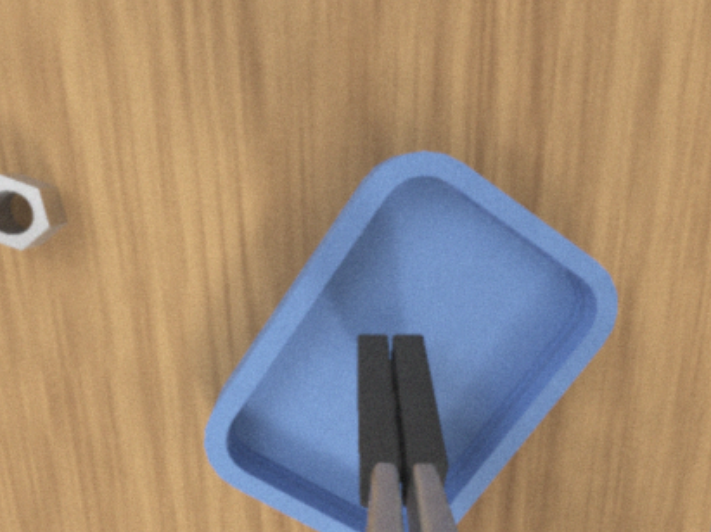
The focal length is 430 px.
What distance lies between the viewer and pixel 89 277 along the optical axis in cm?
11.4

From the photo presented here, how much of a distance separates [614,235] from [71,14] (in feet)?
0.50

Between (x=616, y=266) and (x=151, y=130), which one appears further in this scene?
(x=616, y=266)

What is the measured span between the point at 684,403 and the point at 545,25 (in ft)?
0.40

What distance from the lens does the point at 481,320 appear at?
12.5cm

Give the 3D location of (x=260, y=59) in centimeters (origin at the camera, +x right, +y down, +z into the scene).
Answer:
(-2.4, -5.2, 10.6)

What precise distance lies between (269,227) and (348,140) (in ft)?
0.10

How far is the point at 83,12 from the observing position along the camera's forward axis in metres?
0.10

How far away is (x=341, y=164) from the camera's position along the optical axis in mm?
114

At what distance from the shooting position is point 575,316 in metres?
0.12

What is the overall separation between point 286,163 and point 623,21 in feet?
0.31

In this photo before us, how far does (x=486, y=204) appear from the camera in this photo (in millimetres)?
107

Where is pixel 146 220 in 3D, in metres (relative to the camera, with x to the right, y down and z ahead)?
(-0.055, -0.012, 0.112)

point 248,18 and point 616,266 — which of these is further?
point 616,266

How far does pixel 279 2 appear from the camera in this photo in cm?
10.4

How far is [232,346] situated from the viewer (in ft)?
0.40
